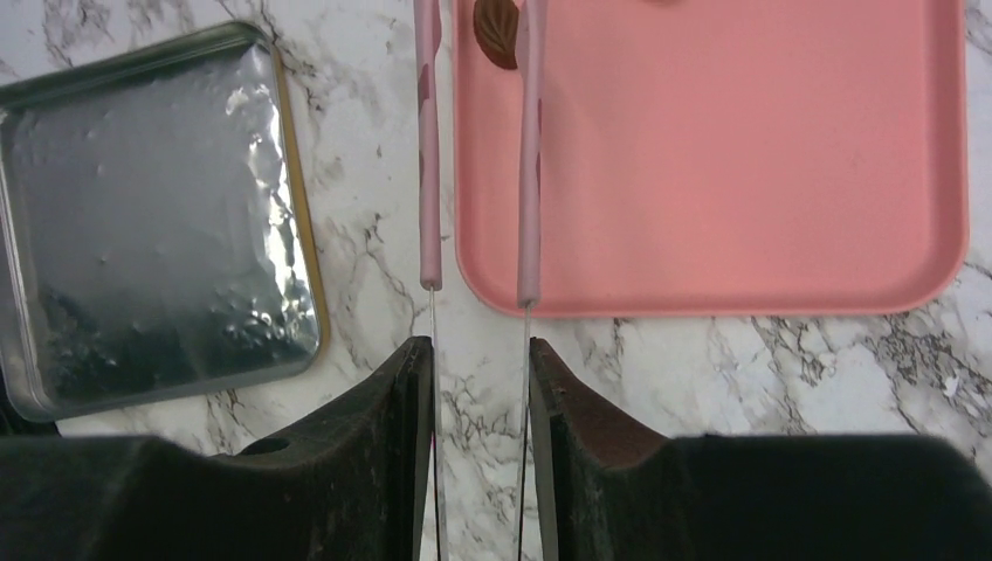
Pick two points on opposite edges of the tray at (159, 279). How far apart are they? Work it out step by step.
Actual span: about 18.8 cm
Edges: (113, 58), (174, 397)
Span in the image = sqrt((174 - 113)^2 + (397 - 58)^2) = 344 px
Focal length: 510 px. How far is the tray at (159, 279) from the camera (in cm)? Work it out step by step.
Distance from the camera = focal length * actual span / span in the image = 510 * 18.8 / 344 = 27.9 cm
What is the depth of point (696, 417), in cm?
23.9
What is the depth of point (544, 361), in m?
0.118
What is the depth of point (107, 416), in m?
0.278
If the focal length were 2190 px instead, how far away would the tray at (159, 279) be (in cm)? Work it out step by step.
Distance from the camera = focal length * actual span / span in the image = 2190 * 18.8 / 344 = 119.7 cm
